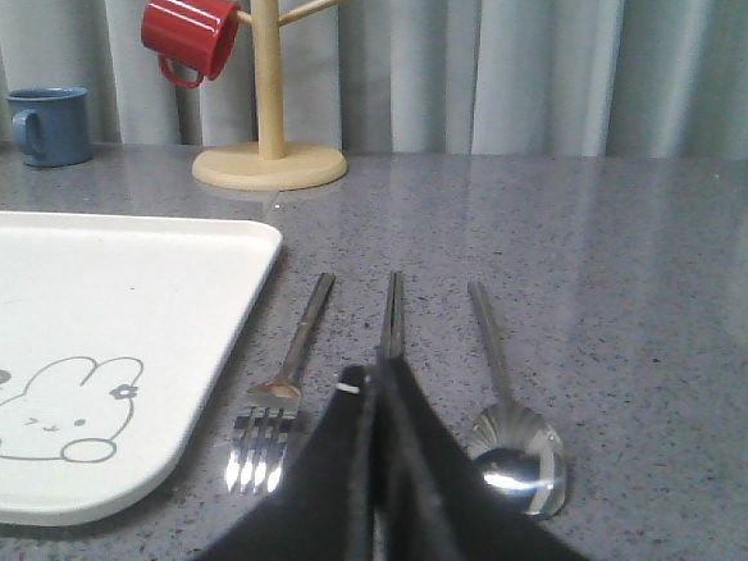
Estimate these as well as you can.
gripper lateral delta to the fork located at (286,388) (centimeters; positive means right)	-4.0
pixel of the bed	Not in the image.
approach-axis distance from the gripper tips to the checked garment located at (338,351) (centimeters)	Can't see any checked garment.
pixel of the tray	(89,281)
